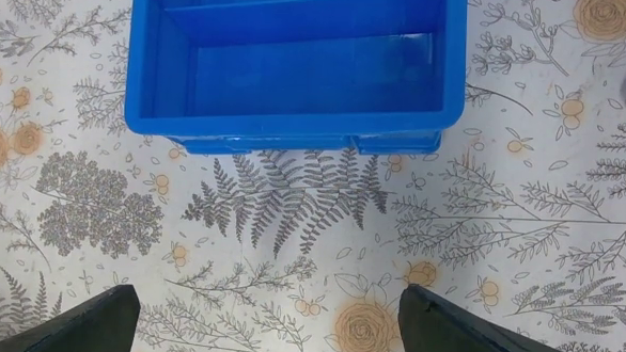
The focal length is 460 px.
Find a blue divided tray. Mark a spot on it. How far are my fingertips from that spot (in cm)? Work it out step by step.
Where the fingertips would meet: at (265, 293), depth ≈ 14.9 cm
Blue divided tray: at (284, 61), depth ≈ 34.8 cm
Ahead = object depth - fingertip depth = 34.8 - 14.9 = 19.9 cm
Right of the fingertips ≈ 1.3 cm
Down from the fingertips ≈ -15.1 cm
Total distance = √(ahead² + right² + down²) = √(19.9² + 1.3² + (-15.1)²) = 25.0 cm
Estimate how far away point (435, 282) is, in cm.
31.7
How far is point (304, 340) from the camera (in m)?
0.34
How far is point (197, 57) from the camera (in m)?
0.36
